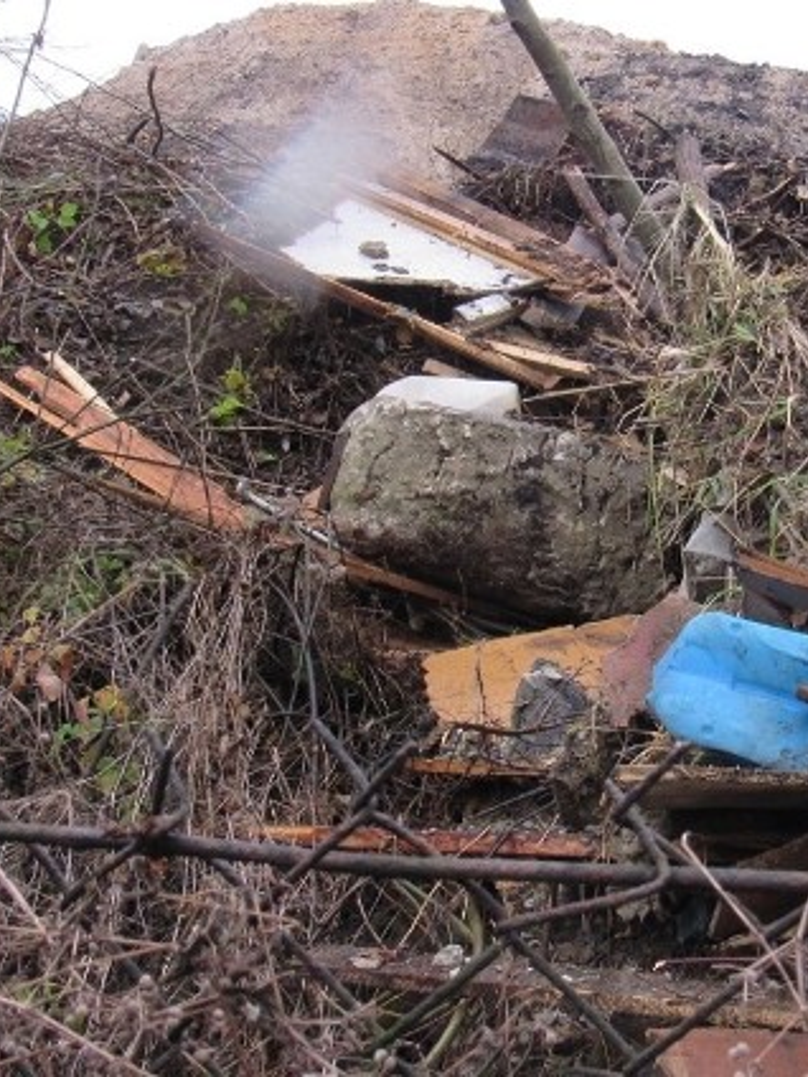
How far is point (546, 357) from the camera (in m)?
5.29
